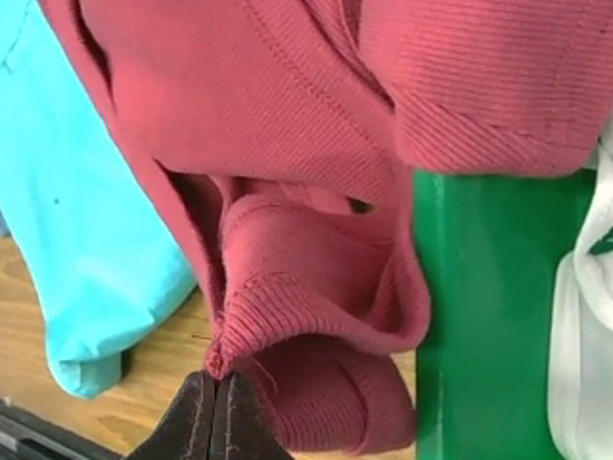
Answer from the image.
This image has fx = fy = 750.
Which is nearer in depth, point <6, 376> or point <71, 422>? Point <71, 422> sits closer.
Which is nearer in depth, point <468, 52> or point <87, 441>? Point <468, 52> sits closer.
Which is nearer in depth, point <567, 91> or point <529, 353>? Point <567, 91> sits closer.
If I'm looking through this camera, how far away is point <612, 428>? Roughly is fine. Around 21cm.
